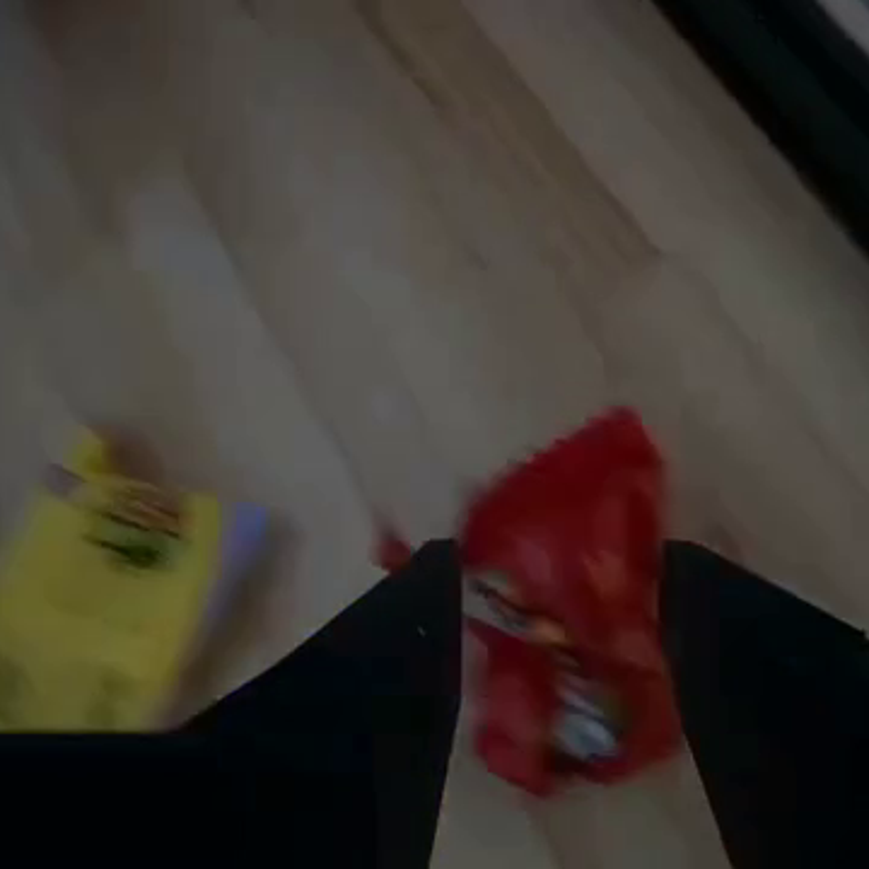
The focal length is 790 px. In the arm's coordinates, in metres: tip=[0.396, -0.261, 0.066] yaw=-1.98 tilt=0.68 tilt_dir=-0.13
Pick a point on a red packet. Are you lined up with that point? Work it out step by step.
Red packet: at (561, 614)
Where the gripper would land if lowered straight down: (594, 595)
Offset right in the image ~ -0.006 m
Offset up in the image ~ -0.003 m
Image right, in the arm's axes = (cos(yaw), sin(yaw)) = (cos(-1.98), sin(-1.98)) = (-0.398, -0.917)
Image up, in the arm's axes = (-sin(yaw), cos(yaw)) = (0.917, -0.398)
Move = offset right * image right + offset up * image up = -0.006 * (-0.398, -0.917) + (-0.003) * (0.917, -0.398) = (0.000, 0.007) m
Target = tip + move = (0.396, -0.261) + (0.000, 0.007) = (0.396, -0.254) m
Length of the move = sqrt(0.000**2 + 0.007**2) = 0.007 m
Lined up (within 0.02 m)? 0.007 < 0.02, so yes
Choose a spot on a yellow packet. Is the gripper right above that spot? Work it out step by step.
Yellow packet: at (105, 592)
Where the gripper would land if lowered straight down: (594, 595)
Offset right in the image ~ -0.117 m
Offset up in the image ~ 0.005 m
Image right, in the arm's axes = (cos(yaw), sin(yaw)) = (cos(-1.98), sin(-1.98)) = (-0.398, -0.917)
Image up, in the arm's axes = (-sin(yaw), cos(yaw)) = (0.917, -0.398)
Move = offset right * image right + offset up * image up = -0.117 * (-0.398, -0.917) + 0.005 * (0.917, -0.398) = (0.051, 0.105) m
Target = tip + move = (0.396, -0.261) + (0.051, 0.105) = (0.447, -0.156) m
Length of the move = sqrt(0.051**2 + 0.105**2) = 0.117 m
Lined up (within 0.02 m)? 0.117 >= 0.02, so no
